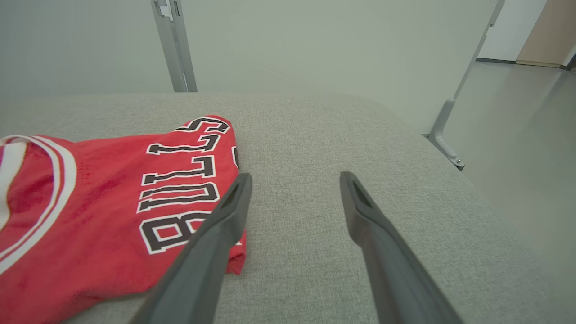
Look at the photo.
(1) Identify whichever of the spot at (99,115) and the spot at (505,294) lies farther from the camera. Reply in plain English.
Solution: The spot at (99,115) is the more distant one.
(2) please estimate depth for the spot at (385,265)
Answer in meters. Roughly is fine. Reply in plain English.
Solution: 0.07 metres from the camera.
(3) What's the range from the camera to the spot at (433,213), in meters? Roughly is fine. Reply in plain English.
Solution: That's 0.22 metres.
